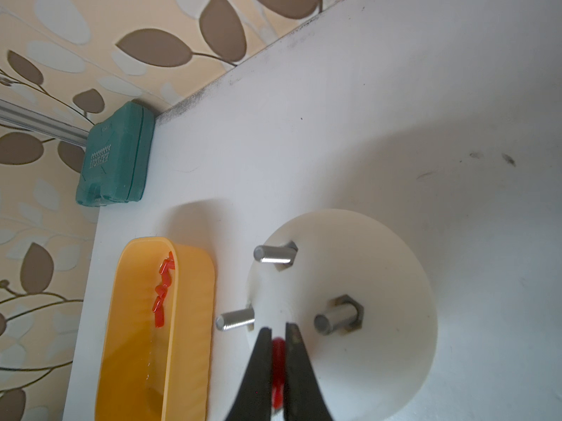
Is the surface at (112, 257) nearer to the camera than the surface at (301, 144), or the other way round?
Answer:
surface at (301, 144)
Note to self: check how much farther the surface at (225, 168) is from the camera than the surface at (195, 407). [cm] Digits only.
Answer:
7.7
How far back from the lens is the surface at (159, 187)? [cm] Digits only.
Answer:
45.5
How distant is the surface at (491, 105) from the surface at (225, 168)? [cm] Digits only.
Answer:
29.5
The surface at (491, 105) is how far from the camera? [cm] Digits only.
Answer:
18.3
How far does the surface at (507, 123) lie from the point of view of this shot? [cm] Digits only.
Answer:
17.5
